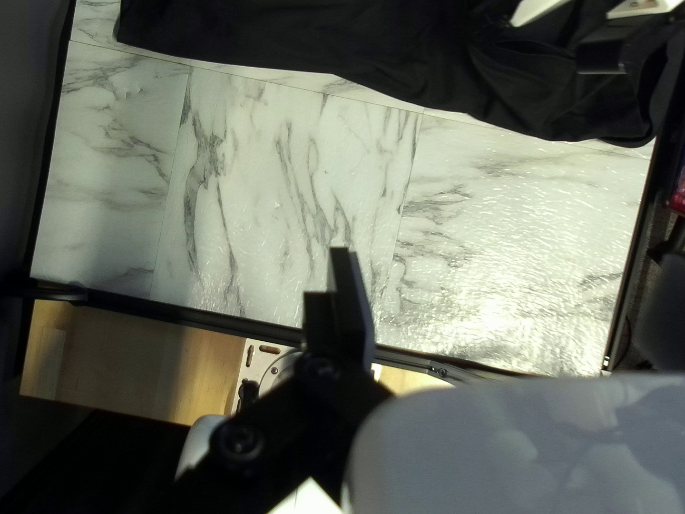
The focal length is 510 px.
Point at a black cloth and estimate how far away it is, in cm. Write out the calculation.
Pixel: (426, 50)
Edges: (115, 32), (659, 76)
Span in the image = √((659 - 115)² + (76 - 32)²) = 546 px
Physical span ≈ 68.6 cm
Depth = focal length × physical span / span in the image = 510 × 68.6 / 546 = 64.1 cm
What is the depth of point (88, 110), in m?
0.658
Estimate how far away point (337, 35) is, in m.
0.649
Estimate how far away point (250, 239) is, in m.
0.677
